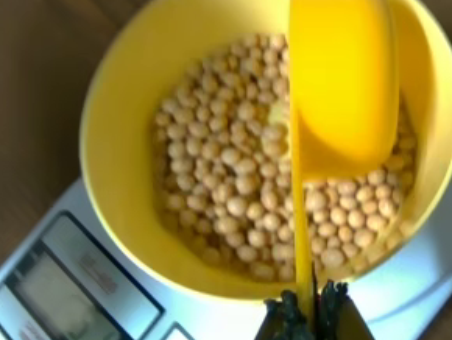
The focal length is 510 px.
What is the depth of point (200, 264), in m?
0.163
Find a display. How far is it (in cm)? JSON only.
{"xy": [72, 317], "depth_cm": 20.6}
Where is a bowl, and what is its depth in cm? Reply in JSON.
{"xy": [225, 2], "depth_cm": 18.6}
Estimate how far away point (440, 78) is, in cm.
16.0
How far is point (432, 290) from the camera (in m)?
0.181
